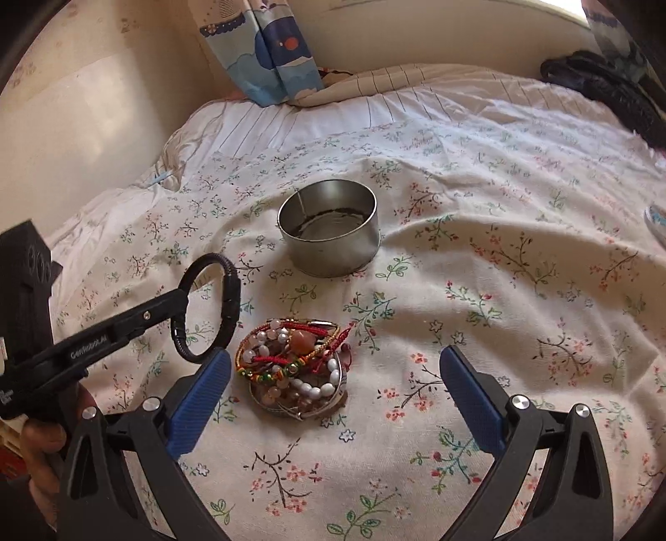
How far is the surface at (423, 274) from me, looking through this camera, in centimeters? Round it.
21 cm
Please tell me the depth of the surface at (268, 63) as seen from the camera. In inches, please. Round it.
26 in
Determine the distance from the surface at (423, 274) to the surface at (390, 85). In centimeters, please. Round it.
77 cm
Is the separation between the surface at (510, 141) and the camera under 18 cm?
no
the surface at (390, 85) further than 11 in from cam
yes
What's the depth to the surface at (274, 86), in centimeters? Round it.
73 cm
